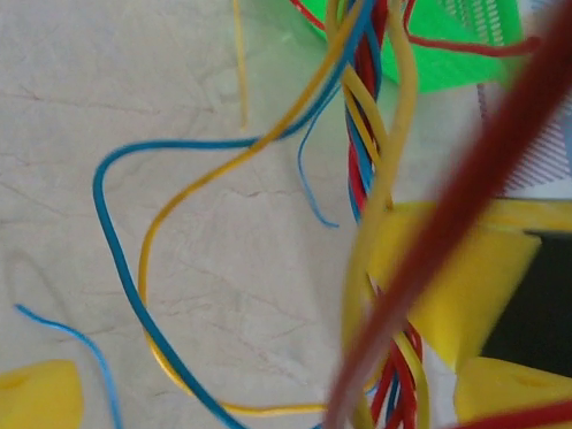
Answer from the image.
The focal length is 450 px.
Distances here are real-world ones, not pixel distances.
point (31, 181) → point (566, 270) length: 7.0 in
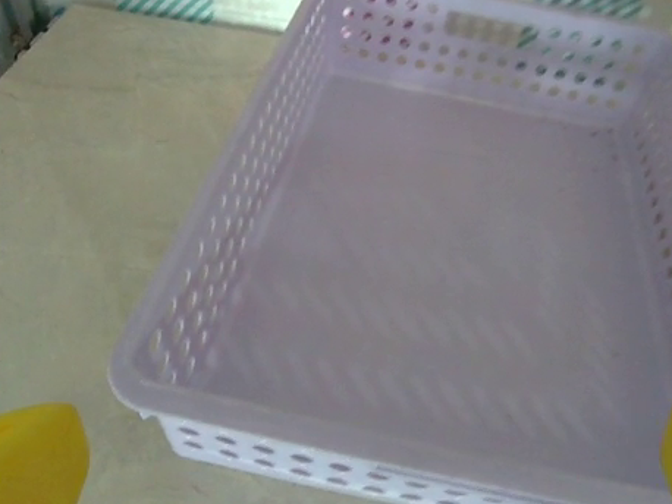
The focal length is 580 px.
point (574, 422) → point (209, 457) length: 6.7 in
